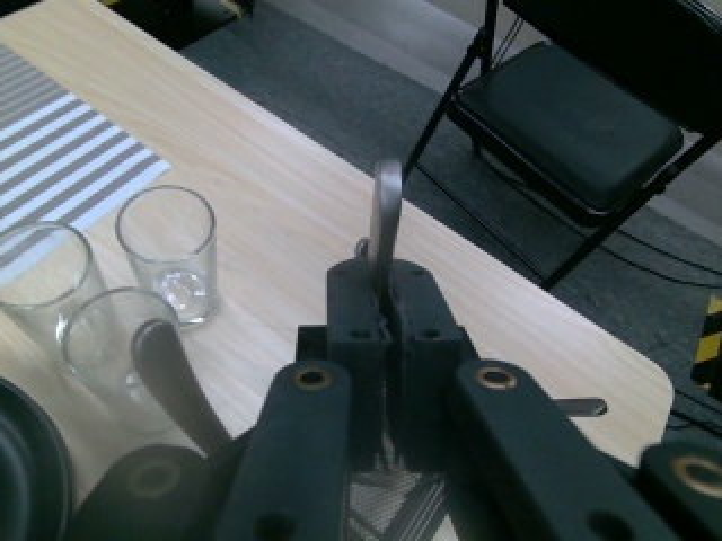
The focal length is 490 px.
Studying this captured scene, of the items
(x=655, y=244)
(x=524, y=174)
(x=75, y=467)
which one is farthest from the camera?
(x=655, y=244)

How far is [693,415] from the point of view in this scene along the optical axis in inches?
48.75

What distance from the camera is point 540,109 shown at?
1.013 meters

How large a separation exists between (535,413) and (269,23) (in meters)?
1.914

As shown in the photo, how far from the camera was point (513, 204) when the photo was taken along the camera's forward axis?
1469 mm

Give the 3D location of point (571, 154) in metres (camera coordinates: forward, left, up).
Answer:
(0.960, -0.403, 0.223)

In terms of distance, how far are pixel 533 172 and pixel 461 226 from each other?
16.87 inches

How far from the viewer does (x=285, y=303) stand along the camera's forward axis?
42.1 cm

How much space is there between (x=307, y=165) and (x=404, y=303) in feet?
1.438

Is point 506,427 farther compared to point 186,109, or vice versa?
point 186,109

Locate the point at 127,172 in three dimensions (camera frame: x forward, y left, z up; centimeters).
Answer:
(45.8, 22.5, 9.5)

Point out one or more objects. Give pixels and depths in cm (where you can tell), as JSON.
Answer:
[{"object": "dark spoon-like utensil", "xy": [172, 375], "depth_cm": 16.9}, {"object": "metal utensil", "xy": [386, 215]}]

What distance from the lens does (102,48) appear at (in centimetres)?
54.2

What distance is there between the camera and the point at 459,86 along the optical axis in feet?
3.380

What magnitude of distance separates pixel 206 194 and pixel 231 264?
0.273 feet

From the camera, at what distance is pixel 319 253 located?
1.491ft

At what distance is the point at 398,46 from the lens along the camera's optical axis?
176.4cm

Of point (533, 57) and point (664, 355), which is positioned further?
point (664, 355)
